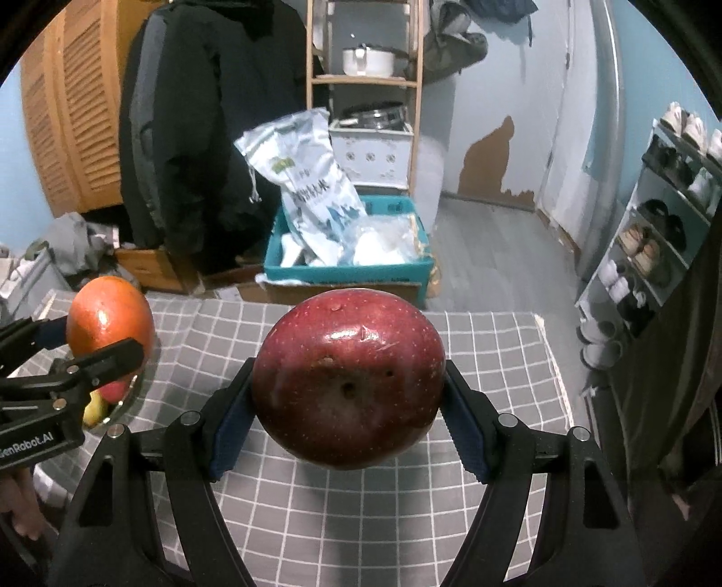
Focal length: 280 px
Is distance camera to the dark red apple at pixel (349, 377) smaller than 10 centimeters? yep
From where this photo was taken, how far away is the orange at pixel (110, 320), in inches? 4.3 inches
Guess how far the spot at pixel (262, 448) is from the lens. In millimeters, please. 292 millimeters
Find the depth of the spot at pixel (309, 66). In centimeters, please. 53.8 centimeters
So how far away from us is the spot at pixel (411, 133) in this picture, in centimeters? 60.9 centimeters
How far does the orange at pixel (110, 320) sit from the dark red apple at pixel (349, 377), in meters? 0.131 meters
